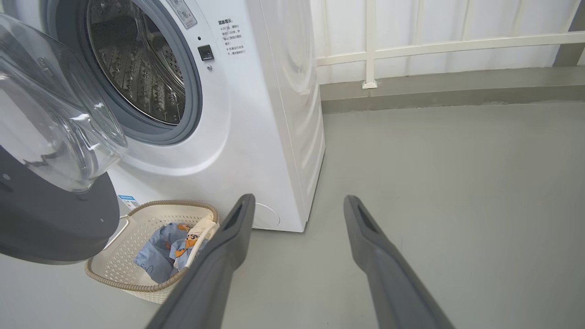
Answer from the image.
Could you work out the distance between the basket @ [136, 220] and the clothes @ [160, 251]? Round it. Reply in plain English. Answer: About 5 inches, straight-line.
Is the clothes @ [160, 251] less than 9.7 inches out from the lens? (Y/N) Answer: N
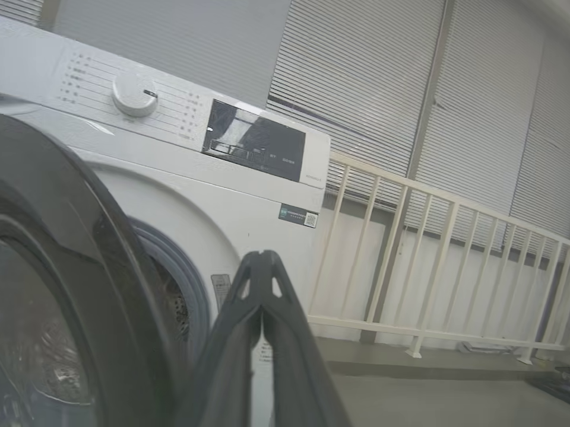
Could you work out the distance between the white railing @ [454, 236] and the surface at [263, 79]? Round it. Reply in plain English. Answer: About 49 inches, straight-line.
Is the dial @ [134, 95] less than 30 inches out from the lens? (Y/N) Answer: Y
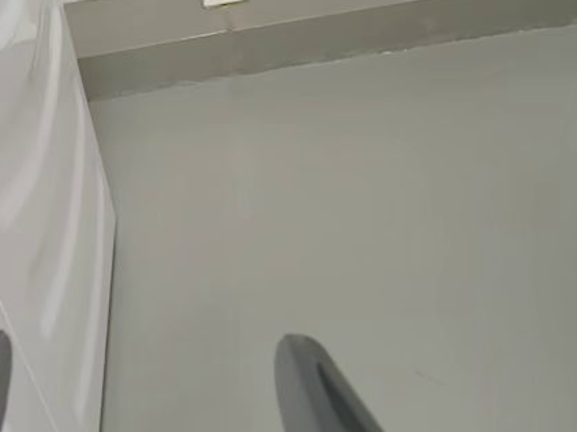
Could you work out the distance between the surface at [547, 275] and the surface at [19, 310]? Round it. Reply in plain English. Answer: About 19 inches, straight-line.
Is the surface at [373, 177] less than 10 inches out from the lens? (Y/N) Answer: N
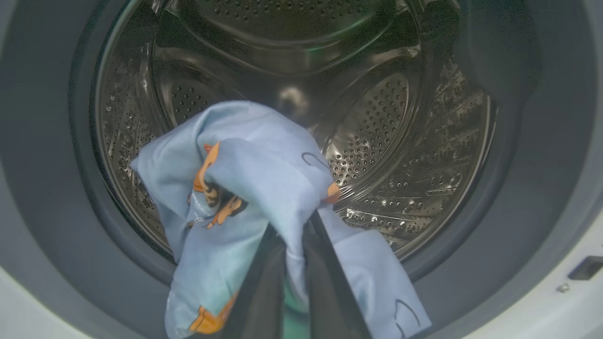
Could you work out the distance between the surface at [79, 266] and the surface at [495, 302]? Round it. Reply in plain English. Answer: About 11 inches, straight-line.
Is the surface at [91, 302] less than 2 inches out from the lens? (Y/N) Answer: N
